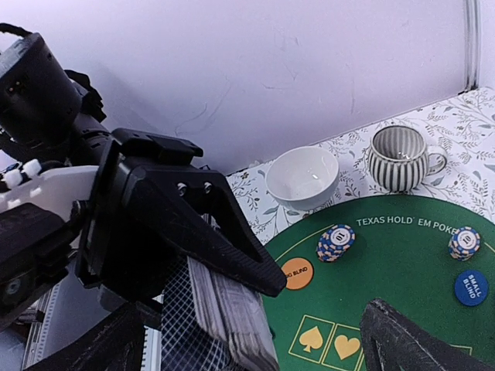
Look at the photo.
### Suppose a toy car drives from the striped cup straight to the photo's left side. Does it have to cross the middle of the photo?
Yes.

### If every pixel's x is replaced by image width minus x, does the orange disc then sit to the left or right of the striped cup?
Right.

